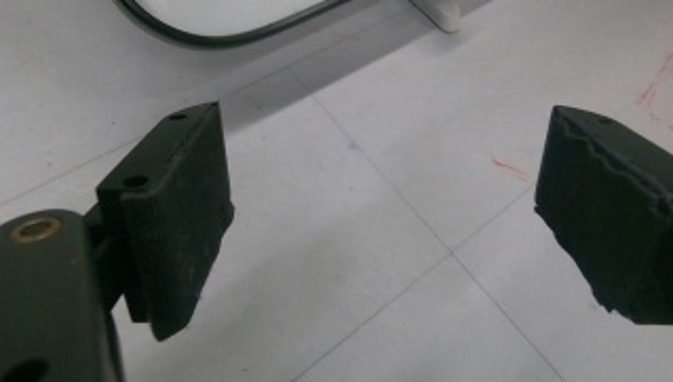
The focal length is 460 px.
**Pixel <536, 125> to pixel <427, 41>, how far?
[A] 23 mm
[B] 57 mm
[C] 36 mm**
B

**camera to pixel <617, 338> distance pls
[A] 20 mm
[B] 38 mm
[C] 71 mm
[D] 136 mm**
D

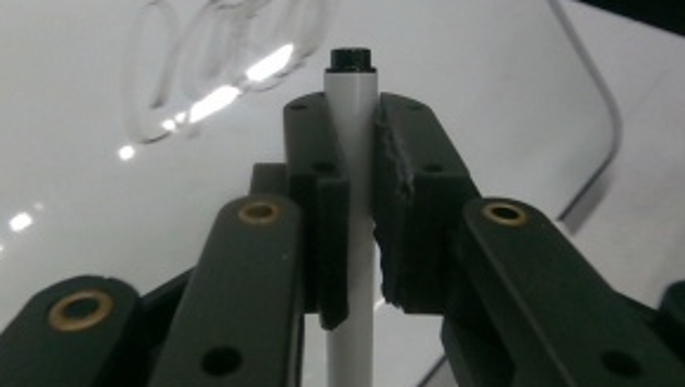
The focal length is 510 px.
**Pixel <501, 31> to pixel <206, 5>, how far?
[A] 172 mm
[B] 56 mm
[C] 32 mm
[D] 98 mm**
A

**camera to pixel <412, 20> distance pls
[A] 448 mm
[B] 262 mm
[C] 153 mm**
B

